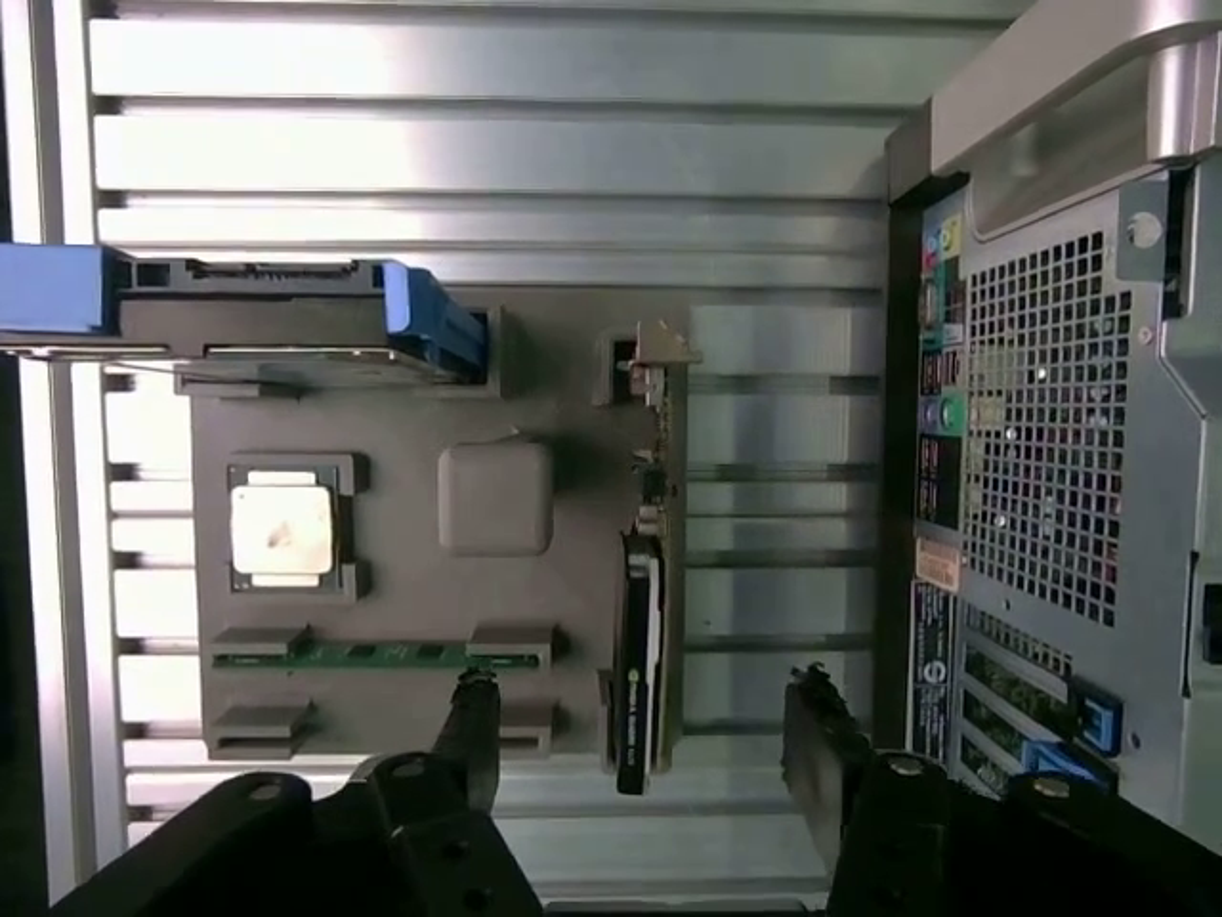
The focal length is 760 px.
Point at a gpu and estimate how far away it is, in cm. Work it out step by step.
Pixel: (642, 640)
Edge pixels: (634, 794), (645, 536)
Apparent size = √((645 - 634)² + (794 - 536)²) = 258 px
Real size ≈ 9.4 cm
Depth = focal length · real size / apparent size = 760 · 9.4 / 258 = 27.7 cm
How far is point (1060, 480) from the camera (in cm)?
22.9
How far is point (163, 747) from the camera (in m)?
0.345
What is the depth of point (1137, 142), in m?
0.190
